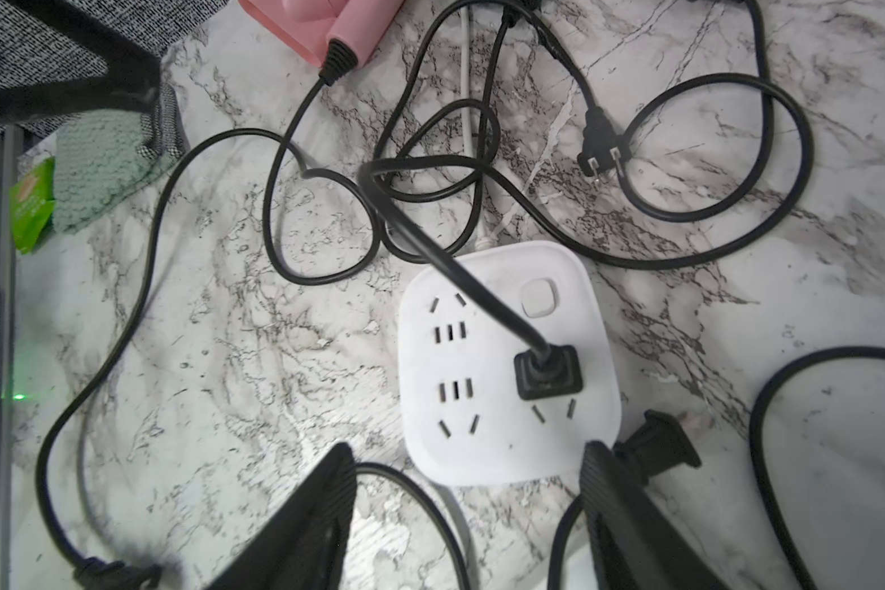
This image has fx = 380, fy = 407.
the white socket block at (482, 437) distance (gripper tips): 7.3 cm
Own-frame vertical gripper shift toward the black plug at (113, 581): down
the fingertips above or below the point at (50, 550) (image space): above
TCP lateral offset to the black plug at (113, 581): 18.1 cm left
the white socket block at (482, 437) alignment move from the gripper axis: 0.4 cm right and 5.2 cm down
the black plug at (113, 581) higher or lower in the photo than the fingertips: lower
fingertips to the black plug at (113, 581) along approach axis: 3.8 cm
